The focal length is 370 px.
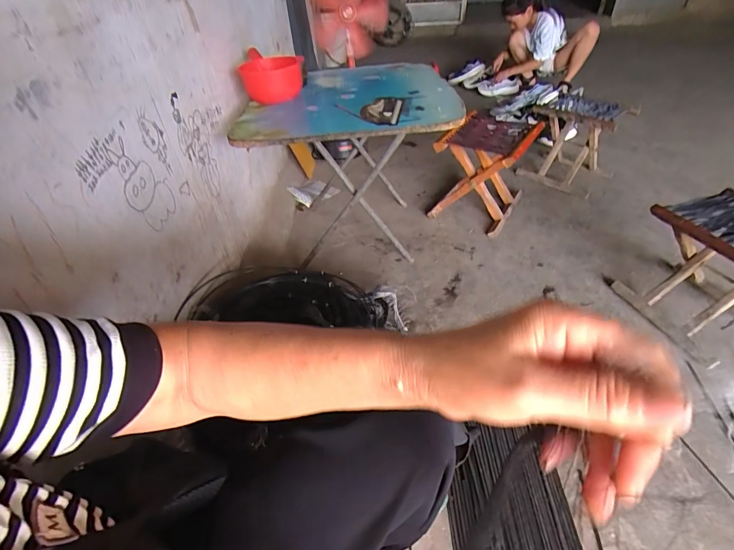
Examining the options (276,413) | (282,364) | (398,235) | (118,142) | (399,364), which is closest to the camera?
(399,364)

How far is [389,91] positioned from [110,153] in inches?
28.12

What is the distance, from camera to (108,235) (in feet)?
1.89

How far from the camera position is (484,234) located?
4.243ft

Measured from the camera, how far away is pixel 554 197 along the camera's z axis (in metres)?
1.45

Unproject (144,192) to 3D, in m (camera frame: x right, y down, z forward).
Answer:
(-0.400, -0.149, 0.665)

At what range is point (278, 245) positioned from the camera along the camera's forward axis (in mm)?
1264

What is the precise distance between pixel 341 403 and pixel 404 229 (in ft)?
3.61

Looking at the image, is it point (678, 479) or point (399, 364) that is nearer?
point (399, 364)

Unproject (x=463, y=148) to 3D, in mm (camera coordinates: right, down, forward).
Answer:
(319, -420, 1221)

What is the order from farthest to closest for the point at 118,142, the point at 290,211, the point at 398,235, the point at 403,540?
the point at 290,211, the point at 398,235, the point at 118,142, the point at 403,540

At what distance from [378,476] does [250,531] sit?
131 mm

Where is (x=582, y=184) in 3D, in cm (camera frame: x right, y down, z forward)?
(86.0, -36.0, 147.1)

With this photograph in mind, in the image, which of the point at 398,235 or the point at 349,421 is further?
the point at 398,235

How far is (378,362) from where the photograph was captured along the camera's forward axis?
21.9 centimetres

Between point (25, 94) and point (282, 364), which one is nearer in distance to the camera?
point (282, 364)

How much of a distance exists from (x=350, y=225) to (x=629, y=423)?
1.22m

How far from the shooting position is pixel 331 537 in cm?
34.0

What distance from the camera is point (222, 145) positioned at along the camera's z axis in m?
1.03

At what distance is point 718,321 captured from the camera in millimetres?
902

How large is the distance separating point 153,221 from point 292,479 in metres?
0.55

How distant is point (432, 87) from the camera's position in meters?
1.01

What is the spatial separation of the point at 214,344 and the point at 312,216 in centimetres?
119.5
